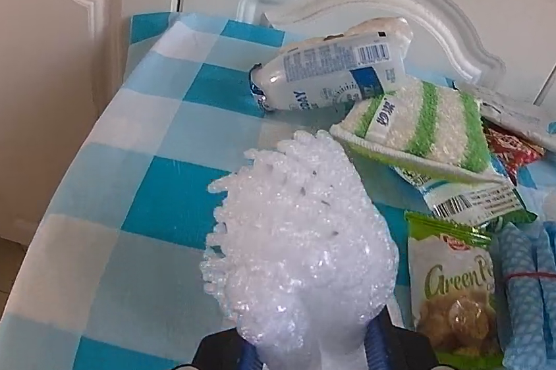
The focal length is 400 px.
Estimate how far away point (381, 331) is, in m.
0.099
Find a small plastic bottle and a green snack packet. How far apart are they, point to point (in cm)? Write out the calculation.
Small plastic bottle: pixel (360, 64), depth ≈ 23.3 cm
Green snack packet: pixel (454, 301), depth ≈ 17.4 cm
Gap across the image ≈ 13.4 cm
Depth gap = 23.3 - 17.4 = 5.9 cm
Straight-line distance = √(gap across the image² + depth gap²) = √(13.4² + 5.9²) = 14.6 cm
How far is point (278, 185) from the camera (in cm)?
12.1
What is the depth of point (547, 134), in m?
0.332
